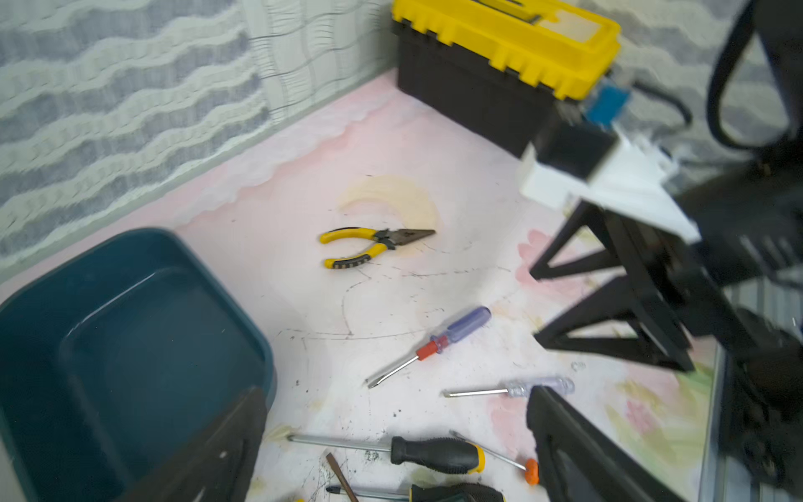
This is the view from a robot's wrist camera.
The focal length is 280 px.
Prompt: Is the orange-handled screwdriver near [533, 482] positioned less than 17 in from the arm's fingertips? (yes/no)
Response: Yes

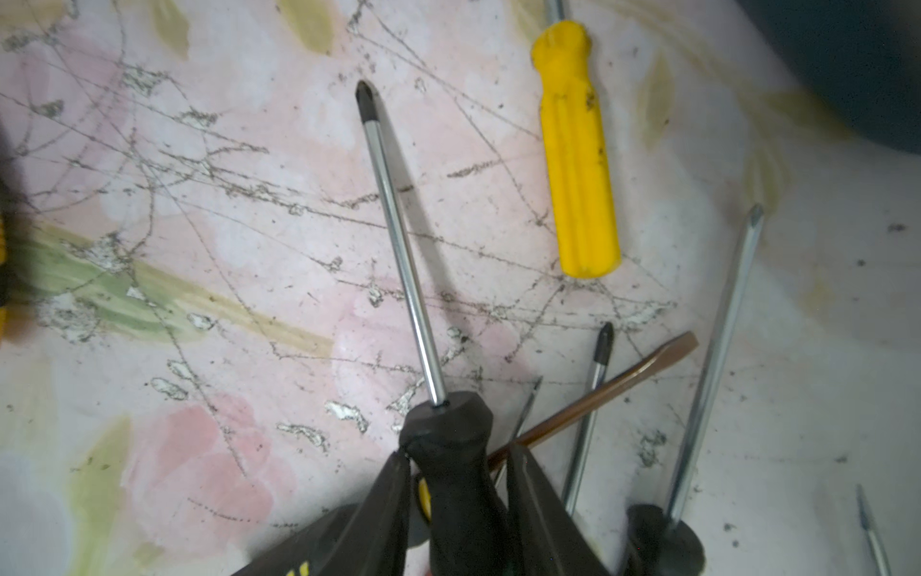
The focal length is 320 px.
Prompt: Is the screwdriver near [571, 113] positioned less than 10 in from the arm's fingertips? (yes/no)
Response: Yes

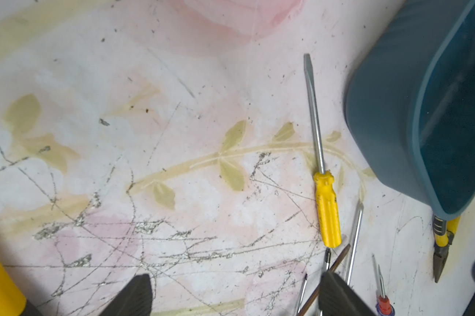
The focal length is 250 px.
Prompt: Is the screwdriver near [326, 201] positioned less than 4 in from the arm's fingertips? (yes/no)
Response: No

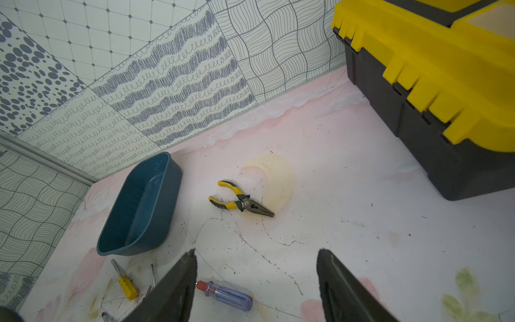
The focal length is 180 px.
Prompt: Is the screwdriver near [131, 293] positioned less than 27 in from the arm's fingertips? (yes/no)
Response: Yes

